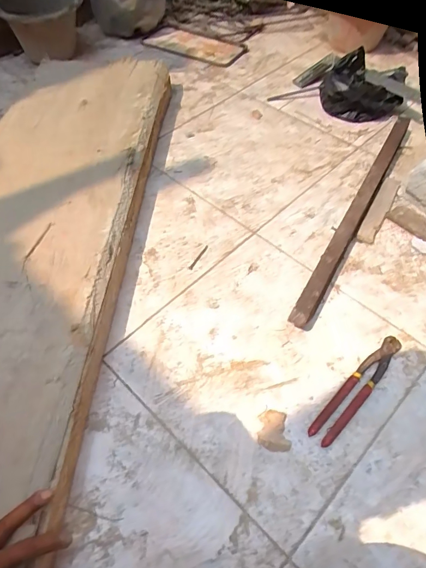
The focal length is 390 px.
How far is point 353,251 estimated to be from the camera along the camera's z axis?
79.0 cm

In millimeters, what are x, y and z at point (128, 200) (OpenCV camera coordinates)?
(-169, -166, 783)

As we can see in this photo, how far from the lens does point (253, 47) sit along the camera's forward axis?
1276 millimetres

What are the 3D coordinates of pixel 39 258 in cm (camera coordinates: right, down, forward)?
(-30.4, -4.4, 68.4)

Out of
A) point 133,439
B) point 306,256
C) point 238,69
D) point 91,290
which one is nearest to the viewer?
point 133,439

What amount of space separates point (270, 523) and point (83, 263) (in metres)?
0.489

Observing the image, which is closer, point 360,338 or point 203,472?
point 203,472

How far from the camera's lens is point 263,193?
2.918ft

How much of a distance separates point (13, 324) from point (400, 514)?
0.624 m

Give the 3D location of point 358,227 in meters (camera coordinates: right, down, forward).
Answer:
(0.294, -0.113, 0.797)

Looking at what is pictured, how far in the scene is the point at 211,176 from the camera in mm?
930

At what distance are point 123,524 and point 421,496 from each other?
40.8cm

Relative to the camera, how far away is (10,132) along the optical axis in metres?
0.924

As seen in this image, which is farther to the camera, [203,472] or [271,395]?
[271,395]

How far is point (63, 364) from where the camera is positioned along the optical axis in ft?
1.870

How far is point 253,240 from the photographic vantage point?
0.811m

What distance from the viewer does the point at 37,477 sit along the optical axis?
492mm

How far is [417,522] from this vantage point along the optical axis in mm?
517

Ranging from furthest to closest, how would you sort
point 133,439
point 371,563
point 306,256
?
point 306,256, point 133,439, point 371,563

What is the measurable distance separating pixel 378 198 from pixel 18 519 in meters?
0.849

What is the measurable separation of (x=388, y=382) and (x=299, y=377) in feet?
0.459

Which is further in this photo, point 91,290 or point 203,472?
point 91,290

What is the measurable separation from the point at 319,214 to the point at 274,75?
607 millimetres
